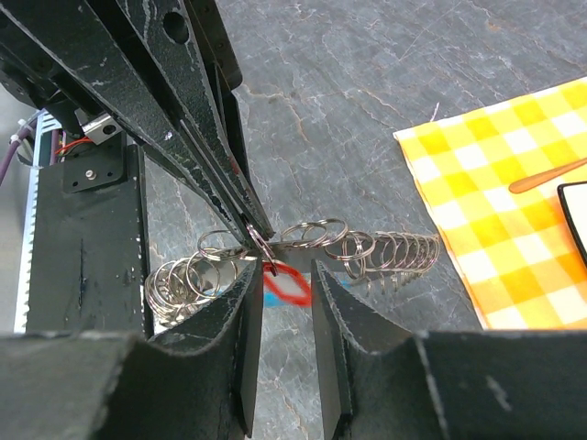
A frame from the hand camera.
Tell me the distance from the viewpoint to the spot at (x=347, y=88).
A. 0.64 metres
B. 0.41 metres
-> B.
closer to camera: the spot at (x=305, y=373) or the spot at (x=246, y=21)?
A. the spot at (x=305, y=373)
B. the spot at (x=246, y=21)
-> A.
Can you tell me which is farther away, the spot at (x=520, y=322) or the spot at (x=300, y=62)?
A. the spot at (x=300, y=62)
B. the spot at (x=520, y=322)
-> A.
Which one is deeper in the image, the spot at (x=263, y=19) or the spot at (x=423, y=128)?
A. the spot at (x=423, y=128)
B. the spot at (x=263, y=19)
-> B.
